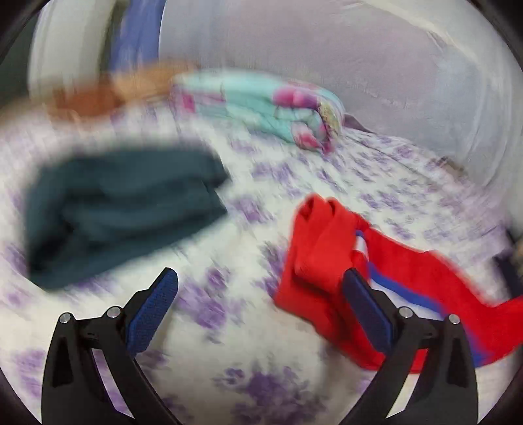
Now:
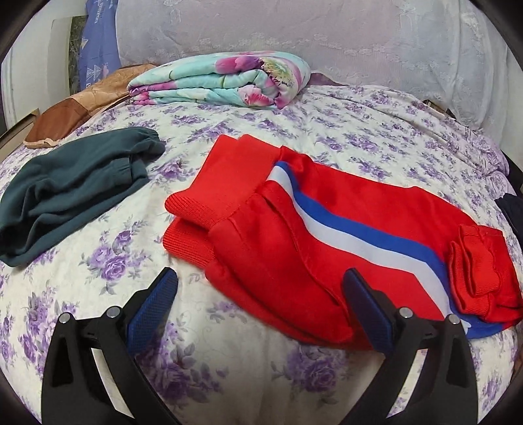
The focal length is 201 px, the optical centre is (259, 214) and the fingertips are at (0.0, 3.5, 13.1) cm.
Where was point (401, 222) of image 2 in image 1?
[423, 282]
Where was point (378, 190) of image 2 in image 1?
[409, 254]
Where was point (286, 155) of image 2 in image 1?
[361, 224]
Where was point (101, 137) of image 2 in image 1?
[167, 150]
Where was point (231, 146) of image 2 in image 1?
[327, 212]
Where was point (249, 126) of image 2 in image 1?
[307, 171]
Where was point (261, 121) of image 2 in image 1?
[316, 168]
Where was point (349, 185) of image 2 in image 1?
[391, 250]
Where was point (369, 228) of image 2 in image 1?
[404, 287]
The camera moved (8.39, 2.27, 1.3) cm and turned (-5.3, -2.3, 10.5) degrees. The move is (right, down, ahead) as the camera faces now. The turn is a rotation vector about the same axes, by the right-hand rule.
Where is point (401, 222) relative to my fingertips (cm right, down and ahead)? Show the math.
In image 1: (423, 282)
Lens distortion: too large to triangulate
Estimated depth ≈ 16.3 cm
Right of the camera ≈ 14.0 cm
Down from the camera ≈ 0.8 cm
From the fingertips = (right, down, depth) − fingertips = (14.0, 0.8, 16.3) − (0.0, 3.5, 13.1) = (14.0, -2.7, 3.2) cm
Would closing now pinch that exact spot? no
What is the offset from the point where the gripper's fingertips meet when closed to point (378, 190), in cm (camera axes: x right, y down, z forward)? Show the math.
In image 1: (409, 254)
Lens distortion: too large to triangulate
Estimated depth ≈ 18.7 cm
Right of the camera ≈ 12.8 cm
Down from the camera ≈ -2.5 cm
From the fingertips = (right, down, depth) − fingertips = (12.8, -2.5, 18.7) − (0.0, 3.5, 13.1) = (12.8, -6.0, 5.6) cm
Would closing now pinch that exact spot? no
